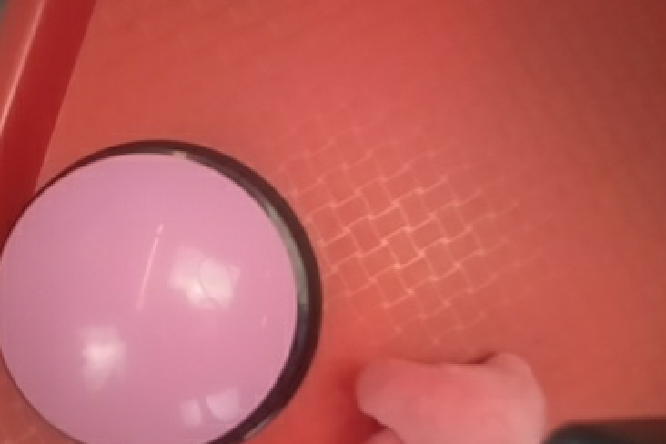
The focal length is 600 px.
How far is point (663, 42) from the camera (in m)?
0.188
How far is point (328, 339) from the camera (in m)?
0.179
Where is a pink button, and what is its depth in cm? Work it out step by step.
Pixel: (157, 306)
Opposite edges: (14, 376), (302, 232)
Apparent span = sqrt((302 - 14)^2 + (376 - 232)^2) = 322 px
Actual span: about 8.0 cm
Depth = focal length * actual span / apparent span = 600 * 8.0 / 322 = 14.9 cm
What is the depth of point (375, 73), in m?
0.179
